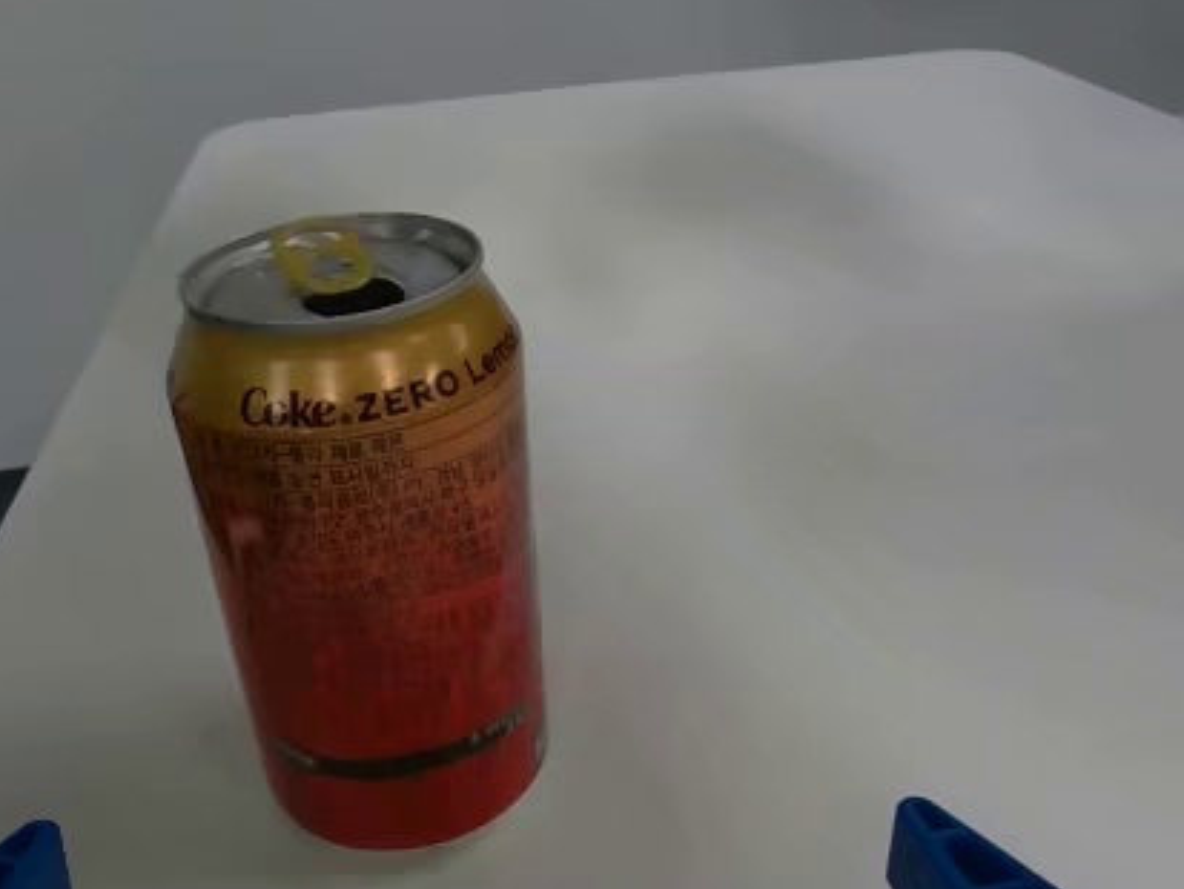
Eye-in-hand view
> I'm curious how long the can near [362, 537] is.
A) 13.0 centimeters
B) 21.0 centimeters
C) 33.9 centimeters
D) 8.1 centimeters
A)
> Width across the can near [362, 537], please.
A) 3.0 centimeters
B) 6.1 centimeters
B)
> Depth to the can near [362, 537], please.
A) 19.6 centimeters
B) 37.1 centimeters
A)
